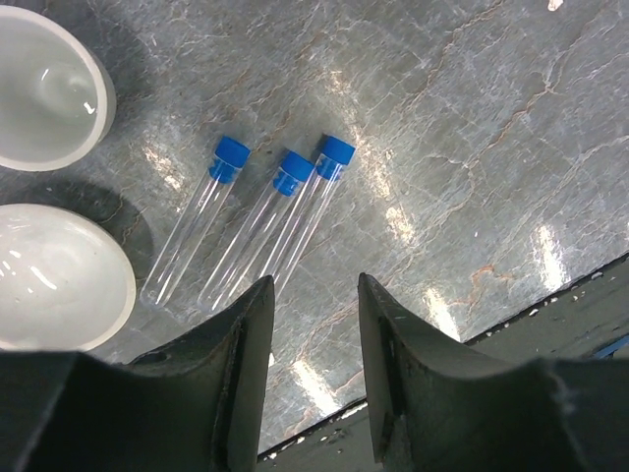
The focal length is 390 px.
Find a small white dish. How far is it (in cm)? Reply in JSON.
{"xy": [57, 95], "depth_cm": 14.2}
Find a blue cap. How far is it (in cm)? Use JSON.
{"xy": [337, 149], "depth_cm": 16.2}
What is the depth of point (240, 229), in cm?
17.6
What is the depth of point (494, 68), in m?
0.174
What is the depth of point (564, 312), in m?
0.233
